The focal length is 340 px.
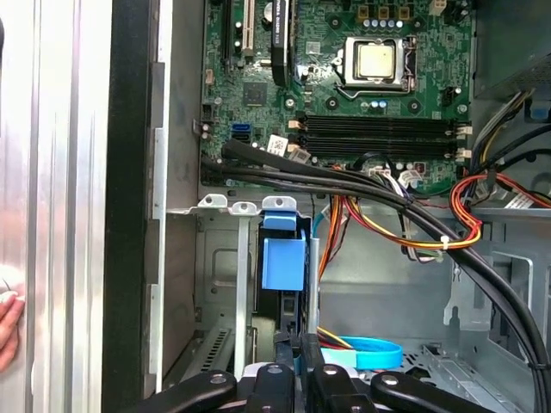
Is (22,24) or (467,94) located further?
(22,24)

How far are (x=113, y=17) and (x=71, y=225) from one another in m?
0.243

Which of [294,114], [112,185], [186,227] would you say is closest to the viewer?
[112,185]

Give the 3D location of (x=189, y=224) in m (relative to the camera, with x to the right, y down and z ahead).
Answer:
(-0.076, 0.012, 0.302)

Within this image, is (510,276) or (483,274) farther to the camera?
(510,276)

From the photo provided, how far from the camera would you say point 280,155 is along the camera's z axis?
24.5 cm

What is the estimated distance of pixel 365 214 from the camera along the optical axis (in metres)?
0.330

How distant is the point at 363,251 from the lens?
1.084 ft

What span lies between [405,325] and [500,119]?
0.208 metres

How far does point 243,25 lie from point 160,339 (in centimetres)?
27.4

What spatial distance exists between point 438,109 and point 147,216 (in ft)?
0.905

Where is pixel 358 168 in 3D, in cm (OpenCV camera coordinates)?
(7.1, -3.6, 28.9)

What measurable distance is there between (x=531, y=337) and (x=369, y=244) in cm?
15.1

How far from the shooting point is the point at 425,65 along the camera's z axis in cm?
31.1

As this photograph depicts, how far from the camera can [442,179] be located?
1.023 feet

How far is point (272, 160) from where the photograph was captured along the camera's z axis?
0.245 m

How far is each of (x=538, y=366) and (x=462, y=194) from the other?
152 mm

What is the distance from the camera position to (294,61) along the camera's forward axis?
0.299 metres

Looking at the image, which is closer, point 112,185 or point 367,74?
point 112,185

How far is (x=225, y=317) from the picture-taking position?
0.327 meters

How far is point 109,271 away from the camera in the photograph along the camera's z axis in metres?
0.159

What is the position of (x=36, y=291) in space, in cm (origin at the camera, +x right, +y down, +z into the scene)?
(-24.1, 8.1, 33.9)

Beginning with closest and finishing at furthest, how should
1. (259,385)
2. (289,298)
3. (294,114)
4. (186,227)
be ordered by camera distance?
(259,385) < (289,298) < (186,227) < (294,114)
